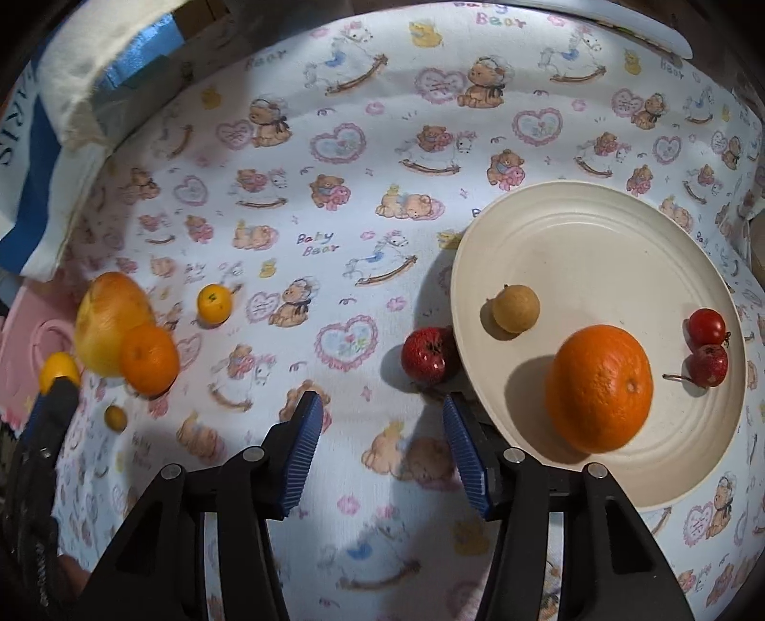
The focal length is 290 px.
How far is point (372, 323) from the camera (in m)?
0.16
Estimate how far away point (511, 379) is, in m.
0.12
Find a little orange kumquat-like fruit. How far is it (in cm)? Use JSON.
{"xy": [214, 303], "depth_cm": 17.4}
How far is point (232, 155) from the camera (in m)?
0.16
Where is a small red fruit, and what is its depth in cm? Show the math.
Location: (426, 354)
Endpoints: (422, 327), (436, 384)
Apparent span = √((436 - 422)² + (384 - 327)²) = 59 px
True span ≈ 2.6 cm
Depth = focal length · true span / apparent span = 290 · 2.6 / 59 = 12.8 cm
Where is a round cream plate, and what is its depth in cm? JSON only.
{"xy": [598, 230], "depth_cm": 14.9}
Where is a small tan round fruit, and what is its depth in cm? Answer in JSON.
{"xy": [517, 308], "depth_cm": 12.2}
